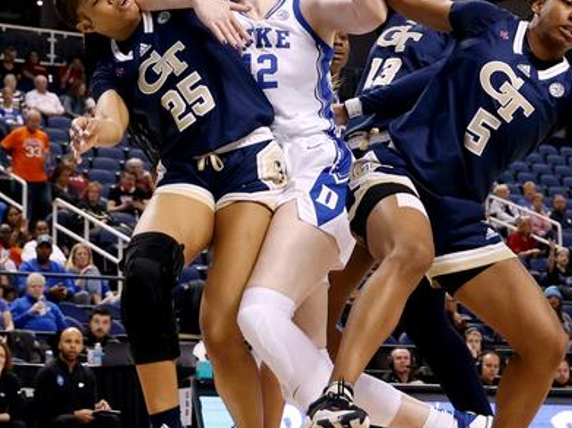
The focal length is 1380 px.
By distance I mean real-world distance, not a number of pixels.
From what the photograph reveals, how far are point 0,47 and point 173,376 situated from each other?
581 inches

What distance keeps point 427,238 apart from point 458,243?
302mm

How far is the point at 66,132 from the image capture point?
16572 millimetres

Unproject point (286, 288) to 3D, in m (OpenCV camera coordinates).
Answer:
(0.00, 0.25, 4.71)

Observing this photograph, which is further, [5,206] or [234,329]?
[5,206]

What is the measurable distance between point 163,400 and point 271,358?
46 cm

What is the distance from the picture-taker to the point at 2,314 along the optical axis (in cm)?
1129

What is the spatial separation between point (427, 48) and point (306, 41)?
994 mm

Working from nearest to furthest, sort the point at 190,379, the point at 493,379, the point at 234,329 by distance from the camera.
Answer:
1. the point at 234,329
2. the point at 190,379
3. the point at 493,379

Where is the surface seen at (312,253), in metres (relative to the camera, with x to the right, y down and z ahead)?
(0.09, 0.14, 4.82)

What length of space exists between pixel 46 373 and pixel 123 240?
12.8 ft

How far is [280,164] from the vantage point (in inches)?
194

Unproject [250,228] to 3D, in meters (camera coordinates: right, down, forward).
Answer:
(-0.12, 0.05, 4.83)

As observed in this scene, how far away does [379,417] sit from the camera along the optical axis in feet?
17.2

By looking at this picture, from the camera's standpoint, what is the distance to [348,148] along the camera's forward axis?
5.34m

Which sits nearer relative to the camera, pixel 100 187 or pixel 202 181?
pixel 202 181

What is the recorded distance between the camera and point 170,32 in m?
5.07

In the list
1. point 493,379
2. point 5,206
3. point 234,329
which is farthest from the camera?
point 5,206

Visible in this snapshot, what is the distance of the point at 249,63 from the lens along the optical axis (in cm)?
506

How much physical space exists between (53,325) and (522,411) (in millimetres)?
7094

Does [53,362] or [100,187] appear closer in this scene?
[53,362]

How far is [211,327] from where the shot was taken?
15.8 feet

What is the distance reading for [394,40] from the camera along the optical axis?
6.02m
